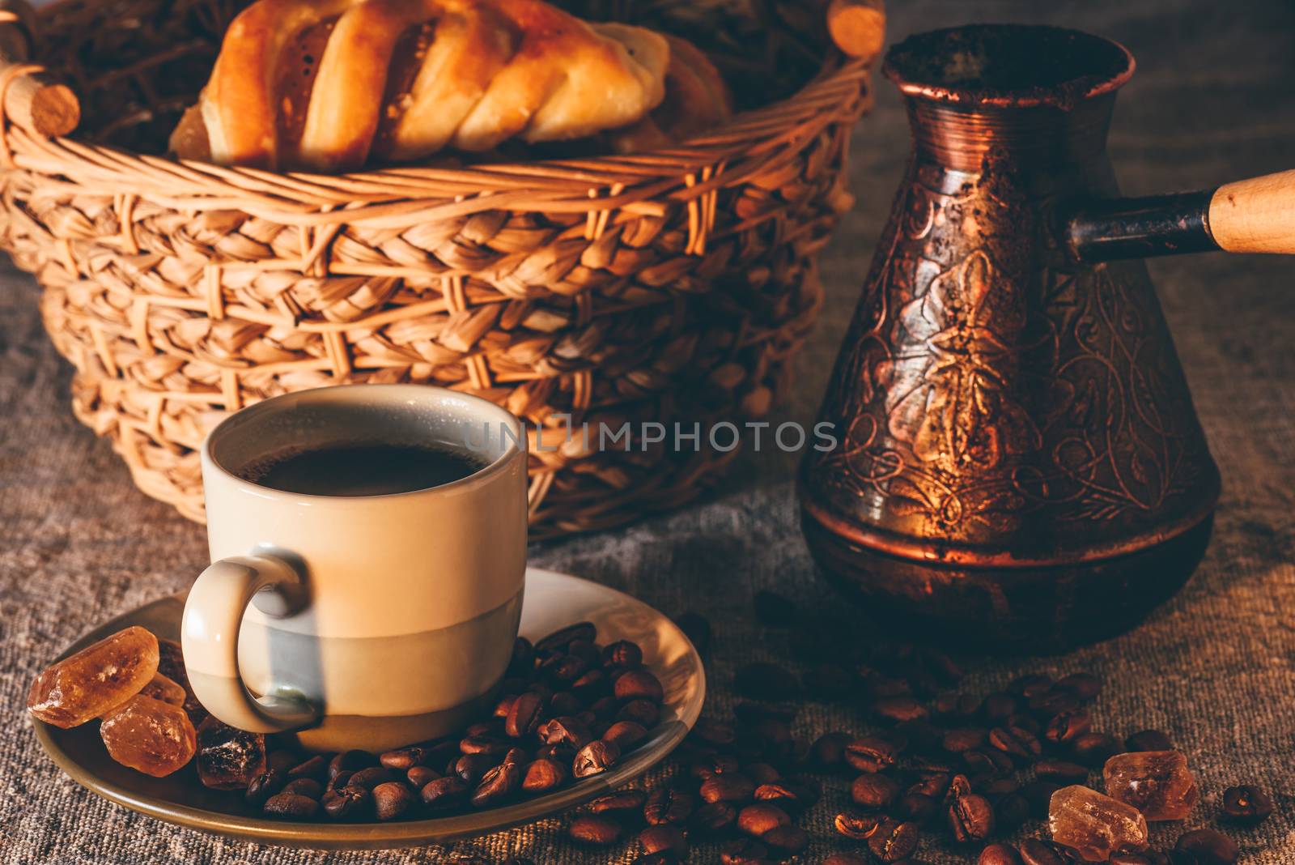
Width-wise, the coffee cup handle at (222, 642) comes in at 1 inch.
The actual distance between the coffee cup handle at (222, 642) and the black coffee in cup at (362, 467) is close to 2 inches.
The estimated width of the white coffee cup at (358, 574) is 3 inches.
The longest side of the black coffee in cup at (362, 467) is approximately 2 inches.
